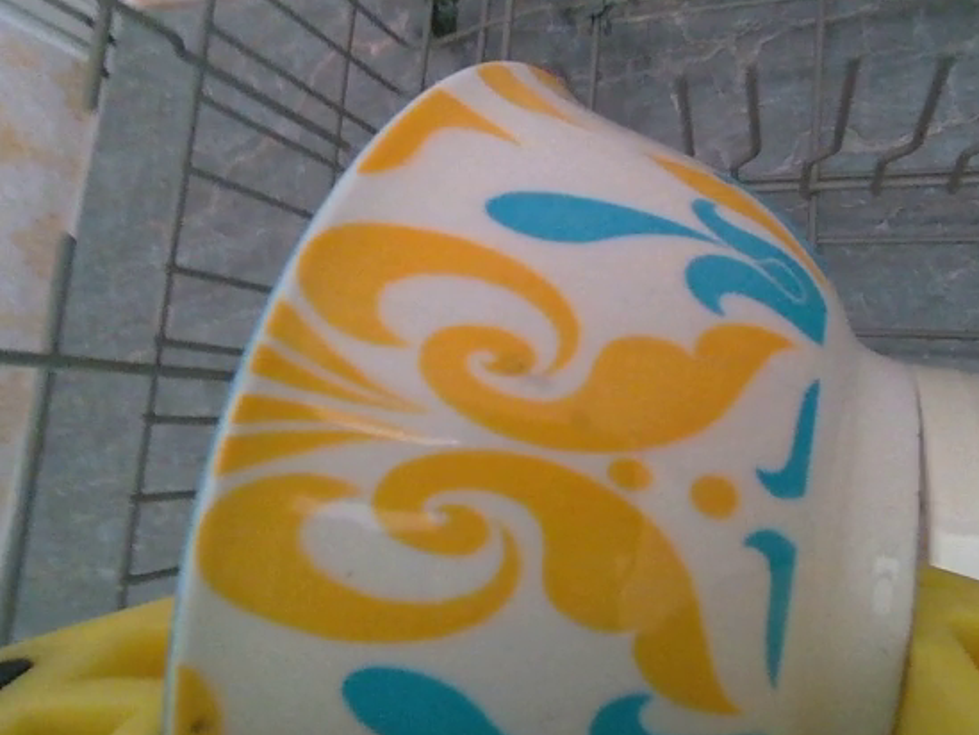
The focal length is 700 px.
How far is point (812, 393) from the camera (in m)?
0.07
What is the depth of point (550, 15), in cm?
40.8
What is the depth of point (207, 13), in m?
0.28
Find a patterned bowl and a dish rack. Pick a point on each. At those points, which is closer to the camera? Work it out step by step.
Patterned bowl: at (564, 473), depth ≈ 5.7 cm
Dish rack: at (913, 68), depth ≈ 33.1 cm
Compare the depths: 5.7 < 33.1
Answer: patterned bowl
